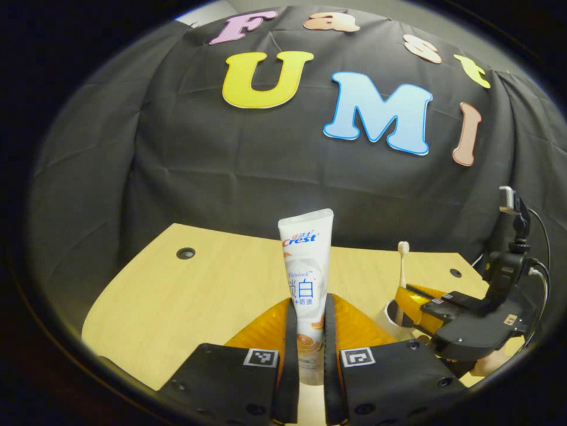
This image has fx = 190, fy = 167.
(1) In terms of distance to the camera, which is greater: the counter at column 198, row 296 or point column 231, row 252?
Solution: point column 231, row 252
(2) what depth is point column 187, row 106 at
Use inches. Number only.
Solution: 24.7
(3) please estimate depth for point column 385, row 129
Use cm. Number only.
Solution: 56.2
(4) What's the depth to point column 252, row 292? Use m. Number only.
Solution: 0.408
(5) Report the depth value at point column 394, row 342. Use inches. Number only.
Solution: 2.2
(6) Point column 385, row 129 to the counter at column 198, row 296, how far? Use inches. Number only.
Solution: 32.5
